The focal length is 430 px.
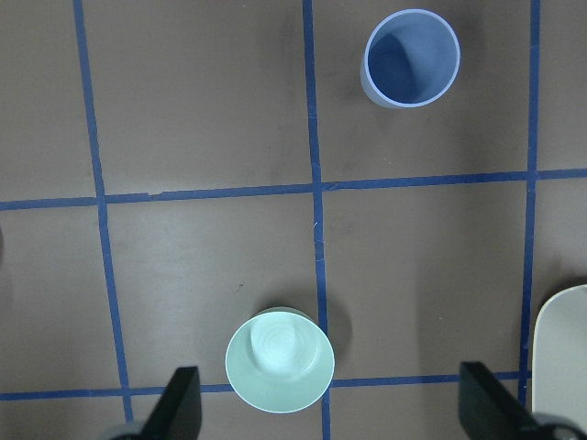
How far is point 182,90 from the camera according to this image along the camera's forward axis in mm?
460

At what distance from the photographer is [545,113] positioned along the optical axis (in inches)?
17.97

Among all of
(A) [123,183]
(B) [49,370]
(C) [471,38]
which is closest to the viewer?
(C) [471,38]

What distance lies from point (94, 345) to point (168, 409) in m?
0.459

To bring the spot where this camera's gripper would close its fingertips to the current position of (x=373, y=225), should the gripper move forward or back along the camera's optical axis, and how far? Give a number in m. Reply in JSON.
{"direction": "forward", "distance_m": 0.321}

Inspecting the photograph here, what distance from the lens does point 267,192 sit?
1.567ft

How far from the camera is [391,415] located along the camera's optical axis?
525mm

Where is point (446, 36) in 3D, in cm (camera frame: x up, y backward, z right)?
(15.6, -35.7, 12.7)

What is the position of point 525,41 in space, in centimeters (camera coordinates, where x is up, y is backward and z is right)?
(18.8, -44.4, 24.1)

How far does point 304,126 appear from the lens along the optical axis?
0.464 metres

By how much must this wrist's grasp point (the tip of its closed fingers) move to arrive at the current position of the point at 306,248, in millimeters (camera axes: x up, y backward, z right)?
(26, -328, 2)

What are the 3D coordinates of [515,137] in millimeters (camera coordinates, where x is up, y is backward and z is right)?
(91, -462, 240)

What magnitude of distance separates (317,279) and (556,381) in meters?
0.309

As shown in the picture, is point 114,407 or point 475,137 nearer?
point 475,137

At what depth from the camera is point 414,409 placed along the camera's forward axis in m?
0.522

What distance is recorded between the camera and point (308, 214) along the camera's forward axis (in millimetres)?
481

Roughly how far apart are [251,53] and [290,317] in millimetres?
297

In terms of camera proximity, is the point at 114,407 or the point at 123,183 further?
the point at 114,407

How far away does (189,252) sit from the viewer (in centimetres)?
49.2

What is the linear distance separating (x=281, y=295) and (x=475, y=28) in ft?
1.174

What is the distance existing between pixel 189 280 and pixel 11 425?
307 mm

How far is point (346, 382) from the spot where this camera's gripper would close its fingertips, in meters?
0.386

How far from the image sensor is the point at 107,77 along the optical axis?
1.508ft

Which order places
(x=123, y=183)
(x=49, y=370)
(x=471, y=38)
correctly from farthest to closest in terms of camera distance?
1. (x=49, y=370)
2. (x=123, y=183)
3. (x=471, y=38)

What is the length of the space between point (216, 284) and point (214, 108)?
20.0cm

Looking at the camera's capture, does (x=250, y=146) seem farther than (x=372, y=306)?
No

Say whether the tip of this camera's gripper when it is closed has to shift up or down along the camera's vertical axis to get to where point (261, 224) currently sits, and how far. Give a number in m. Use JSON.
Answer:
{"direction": "up", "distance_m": 0.055}
